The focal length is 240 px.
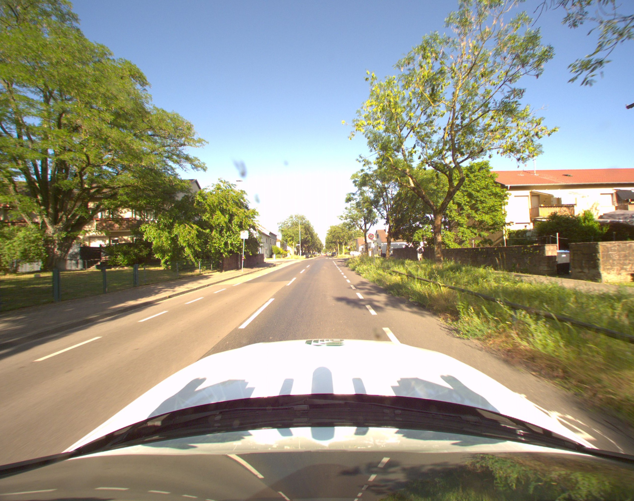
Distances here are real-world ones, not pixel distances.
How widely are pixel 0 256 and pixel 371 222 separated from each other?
28117 millimetres

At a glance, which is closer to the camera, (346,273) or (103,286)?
(103,286)

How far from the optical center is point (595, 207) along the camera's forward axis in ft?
80.0

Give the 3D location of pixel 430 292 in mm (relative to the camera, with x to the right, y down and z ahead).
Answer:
(2853, 1117, 6197)

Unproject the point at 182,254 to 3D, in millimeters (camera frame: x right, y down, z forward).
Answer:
(-9787, 355, 16663)

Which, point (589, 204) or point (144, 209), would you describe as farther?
point (589, 204)

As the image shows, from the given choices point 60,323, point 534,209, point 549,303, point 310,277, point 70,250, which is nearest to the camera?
point 549,303

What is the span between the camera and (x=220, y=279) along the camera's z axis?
47.4 feet

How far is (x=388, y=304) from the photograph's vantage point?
685 cm

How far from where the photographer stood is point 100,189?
44.4ft

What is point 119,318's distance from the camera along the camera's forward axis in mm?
6388

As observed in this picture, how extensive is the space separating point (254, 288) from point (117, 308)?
4.57m

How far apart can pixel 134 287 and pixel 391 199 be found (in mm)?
20105

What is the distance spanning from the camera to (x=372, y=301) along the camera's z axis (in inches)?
283

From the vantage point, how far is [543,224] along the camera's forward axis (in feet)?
64.8

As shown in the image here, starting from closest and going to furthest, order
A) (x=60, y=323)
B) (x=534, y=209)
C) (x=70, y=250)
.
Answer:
(x=60, y=323)
(x=70, y=250)
(x=534, y=209)

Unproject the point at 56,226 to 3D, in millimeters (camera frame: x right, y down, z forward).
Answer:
(-16199, -1384, 14502)

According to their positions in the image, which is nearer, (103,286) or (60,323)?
(60,323)

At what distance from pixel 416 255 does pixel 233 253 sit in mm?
18589

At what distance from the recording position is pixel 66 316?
251 inches

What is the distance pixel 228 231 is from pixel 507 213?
23974 millimetres

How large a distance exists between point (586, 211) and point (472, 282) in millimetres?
21233

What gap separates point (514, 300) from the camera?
4.72 metres
